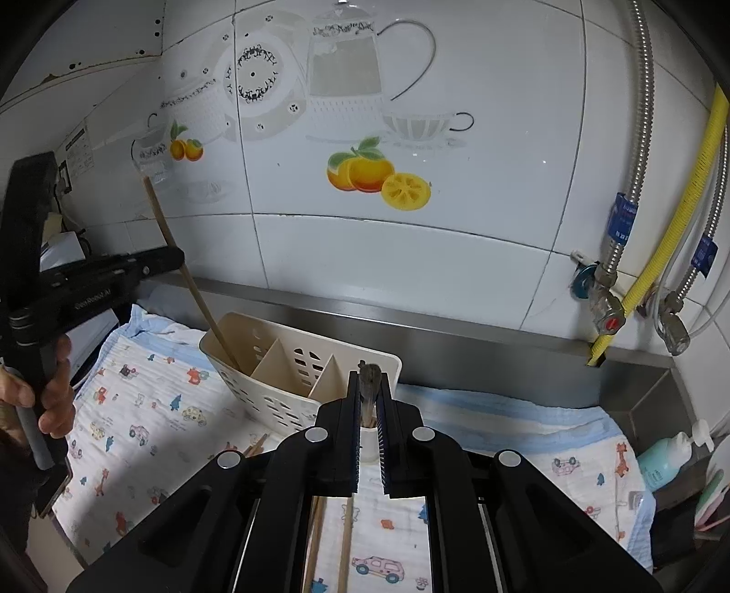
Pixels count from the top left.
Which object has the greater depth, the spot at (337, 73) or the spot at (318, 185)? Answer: the spot at (318, 185)
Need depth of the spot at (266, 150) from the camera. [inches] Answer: 9.6 inches
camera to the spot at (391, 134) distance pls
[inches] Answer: 8.3 inches
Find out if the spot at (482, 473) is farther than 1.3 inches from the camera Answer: yep
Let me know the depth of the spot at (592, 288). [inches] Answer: 8.4 inches
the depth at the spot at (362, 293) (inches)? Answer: 13.1 inches
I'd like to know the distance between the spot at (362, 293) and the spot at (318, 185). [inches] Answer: 5.3 inches
